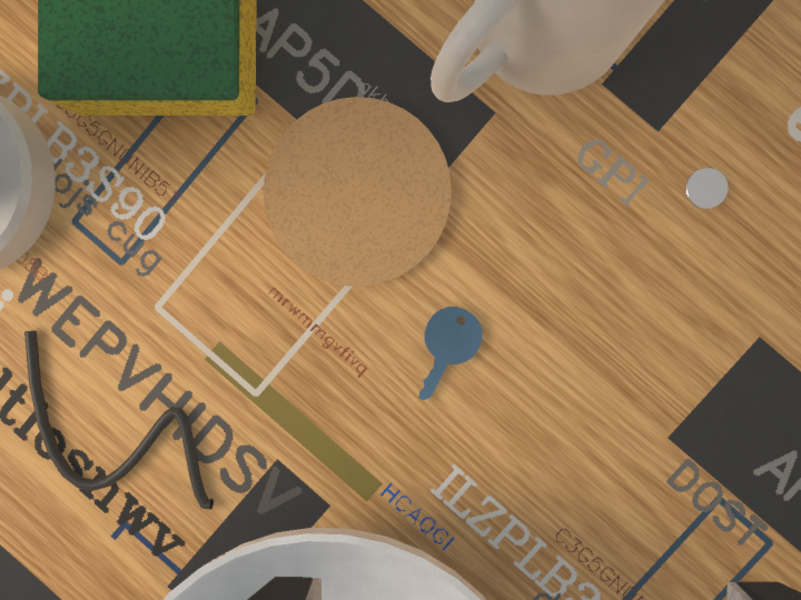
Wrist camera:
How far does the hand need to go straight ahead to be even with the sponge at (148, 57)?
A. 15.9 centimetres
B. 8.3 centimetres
A
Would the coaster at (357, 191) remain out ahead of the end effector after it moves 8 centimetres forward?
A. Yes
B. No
A
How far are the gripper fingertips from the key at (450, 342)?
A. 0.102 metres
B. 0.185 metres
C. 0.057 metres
B
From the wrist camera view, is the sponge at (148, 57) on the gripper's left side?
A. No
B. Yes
B
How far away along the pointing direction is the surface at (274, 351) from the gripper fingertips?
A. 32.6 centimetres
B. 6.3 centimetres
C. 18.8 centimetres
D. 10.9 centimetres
C
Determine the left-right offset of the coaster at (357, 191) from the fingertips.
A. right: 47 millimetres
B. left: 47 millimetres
B
